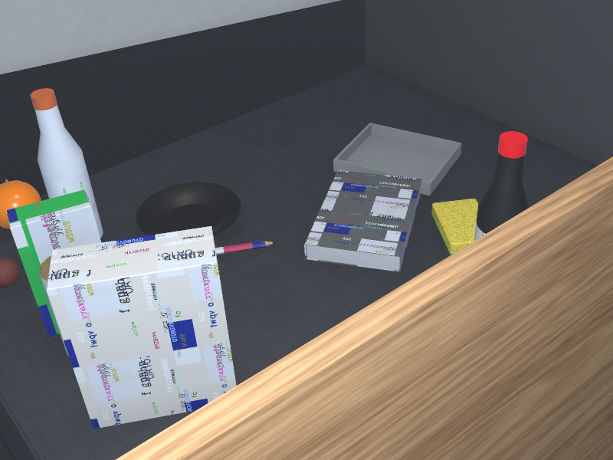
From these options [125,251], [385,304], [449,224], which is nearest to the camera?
[385,304]

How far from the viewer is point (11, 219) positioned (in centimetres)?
83.8

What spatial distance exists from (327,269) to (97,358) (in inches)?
14.21

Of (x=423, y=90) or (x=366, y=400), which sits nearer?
(x=366, y=400)

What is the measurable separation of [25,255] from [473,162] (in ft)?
2.32

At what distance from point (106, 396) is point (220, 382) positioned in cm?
12.1

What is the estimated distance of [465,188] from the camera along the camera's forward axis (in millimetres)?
1150

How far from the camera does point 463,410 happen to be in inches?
20.40

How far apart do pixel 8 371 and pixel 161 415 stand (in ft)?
0.69

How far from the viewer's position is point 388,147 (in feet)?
4.12

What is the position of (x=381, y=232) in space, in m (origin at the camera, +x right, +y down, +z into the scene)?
(0.104, 0.004, 1.023)

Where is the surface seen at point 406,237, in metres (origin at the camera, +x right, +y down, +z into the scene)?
(0.139, 0.010, 1.032)

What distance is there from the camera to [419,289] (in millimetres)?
428

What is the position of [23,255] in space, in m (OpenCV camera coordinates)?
(-0.326, 0.030, 0.851)

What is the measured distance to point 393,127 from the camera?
1315mm

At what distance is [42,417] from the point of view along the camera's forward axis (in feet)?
2.70

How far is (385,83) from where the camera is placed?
146.1 centimetres

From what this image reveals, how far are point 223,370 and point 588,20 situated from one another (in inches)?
29.42

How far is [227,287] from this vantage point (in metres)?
0.99

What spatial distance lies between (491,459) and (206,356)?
316 millimetres

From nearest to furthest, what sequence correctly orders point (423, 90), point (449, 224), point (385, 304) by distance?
point (385, 304), point (449, 224), point (423, 90)

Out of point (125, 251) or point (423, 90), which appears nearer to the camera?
point (125, 251)

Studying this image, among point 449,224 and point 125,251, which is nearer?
point 125,251
